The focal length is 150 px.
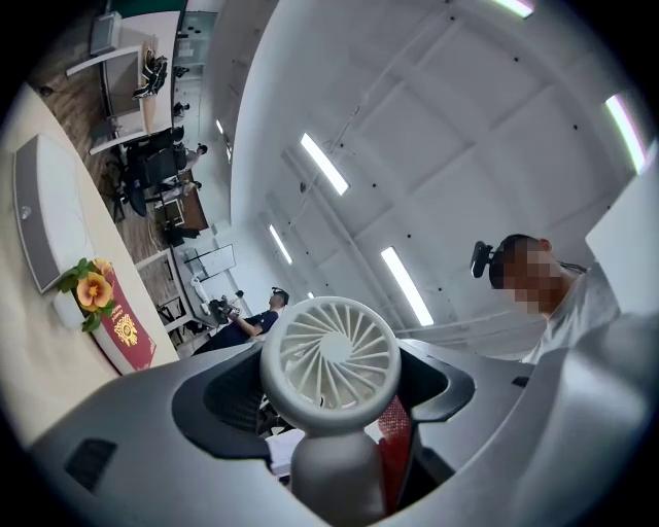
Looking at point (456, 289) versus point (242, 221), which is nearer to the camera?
point (456, 289)

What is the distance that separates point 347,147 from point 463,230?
98.12 inches

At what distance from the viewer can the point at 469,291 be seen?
203.7cm

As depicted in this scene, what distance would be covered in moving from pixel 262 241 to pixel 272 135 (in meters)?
3.384

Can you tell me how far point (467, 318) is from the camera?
214.3 centimetres

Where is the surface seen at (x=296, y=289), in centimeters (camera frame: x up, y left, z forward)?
(-82.4, 110.2, 514.1)

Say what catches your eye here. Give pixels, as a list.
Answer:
- cloth [393, 453]

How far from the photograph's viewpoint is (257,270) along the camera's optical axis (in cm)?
485.1

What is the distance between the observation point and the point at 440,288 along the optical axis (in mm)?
2401

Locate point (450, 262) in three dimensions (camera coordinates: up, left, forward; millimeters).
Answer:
(39, -1969, 2145)

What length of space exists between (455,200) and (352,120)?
226.1 centimetres

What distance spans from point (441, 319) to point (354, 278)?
2020 millimetres

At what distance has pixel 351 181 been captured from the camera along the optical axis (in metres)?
2.832

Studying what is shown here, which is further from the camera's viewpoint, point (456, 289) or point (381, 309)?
point (381, 309)

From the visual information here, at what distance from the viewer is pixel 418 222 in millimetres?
2302

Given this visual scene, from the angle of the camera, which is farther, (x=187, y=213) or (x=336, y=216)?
(x=187, y=213)

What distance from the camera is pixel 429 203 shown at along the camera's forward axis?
2.060m

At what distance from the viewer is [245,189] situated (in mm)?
3843
